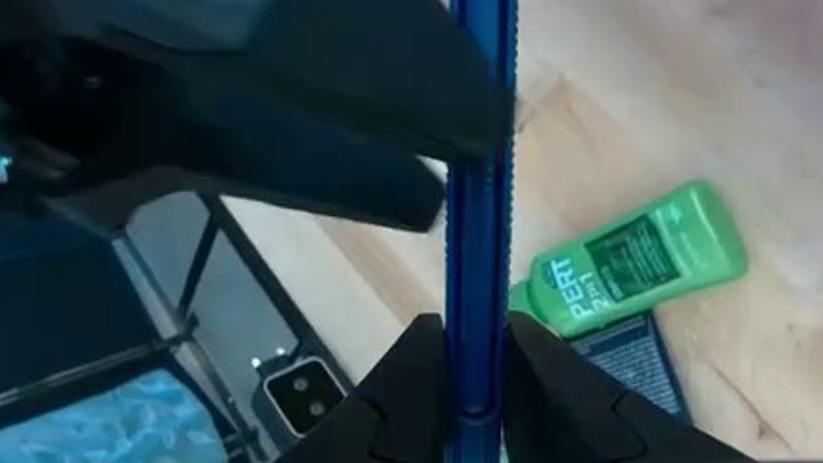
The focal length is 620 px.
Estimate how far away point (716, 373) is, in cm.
23.8
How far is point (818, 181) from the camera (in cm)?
20.4
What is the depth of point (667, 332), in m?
0.248
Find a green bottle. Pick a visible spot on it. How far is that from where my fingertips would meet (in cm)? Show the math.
Where the fingertips would meet: pixel (482, 348), depth ≈ 10.9 cm
Green bottle: pixel (667, 253), depth ≈ 21.4 cm
Forward = object depth - fingertip depth = 21.4 - 10.9 = 10.5 cm
Right of the fingertips ≈ 7.5 cm
Down from the fingertips ≈ -1.5 cm
Straight-line distance = √(forward² + right² + down²) = √(10.5² + 7.5² + (-1.5)²) = 13.0 cm
